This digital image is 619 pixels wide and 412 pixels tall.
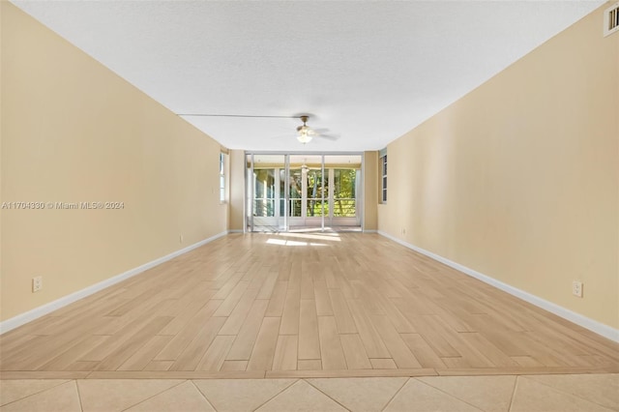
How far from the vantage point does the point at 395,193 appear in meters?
6.89

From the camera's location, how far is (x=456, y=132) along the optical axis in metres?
4.12

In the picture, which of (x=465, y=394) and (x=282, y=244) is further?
(x=282, y=244)

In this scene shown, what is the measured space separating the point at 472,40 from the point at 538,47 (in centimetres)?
69

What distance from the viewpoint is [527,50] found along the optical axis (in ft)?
9.05

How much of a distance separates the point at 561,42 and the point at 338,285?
308 centimetres

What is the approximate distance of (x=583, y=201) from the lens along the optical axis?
7.33 feet

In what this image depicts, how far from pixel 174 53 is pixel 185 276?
2.56 m

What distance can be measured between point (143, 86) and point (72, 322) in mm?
2864

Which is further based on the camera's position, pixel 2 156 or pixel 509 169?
pixel 509 169

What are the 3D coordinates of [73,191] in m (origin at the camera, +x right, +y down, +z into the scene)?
(-2.25, -0.14, 2.71)

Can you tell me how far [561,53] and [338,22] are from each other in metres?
1.95

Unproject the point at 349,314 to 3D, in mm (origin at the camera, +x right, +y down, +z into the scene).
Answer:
(340, 920, 2395)

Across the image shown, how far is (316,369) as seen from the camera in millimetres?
1624

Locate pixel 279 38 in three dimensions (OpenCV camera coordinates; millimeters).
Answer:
(-275, -1514, 2555)

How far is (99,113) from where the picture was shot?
303 cm

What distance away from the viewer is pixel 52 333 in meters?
2.07

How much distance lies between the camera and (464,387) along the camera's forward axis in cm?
148

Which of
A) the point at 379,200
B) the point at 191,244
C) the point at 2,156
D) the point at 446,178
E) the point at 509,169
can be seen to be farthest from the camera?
the point at 379,200

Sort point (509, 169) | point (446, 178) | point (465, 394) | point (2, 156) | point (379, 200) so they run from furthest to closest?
point (379, 200)
point (446, 178)
point (509, 169)
point (2, 156)
point (465, 394)

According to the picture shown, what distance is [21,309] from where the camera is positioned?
7.22ft

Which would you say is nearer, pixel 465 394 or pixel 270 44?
pixel 465 394

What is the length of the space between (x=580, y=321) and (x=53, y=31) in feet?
16.4
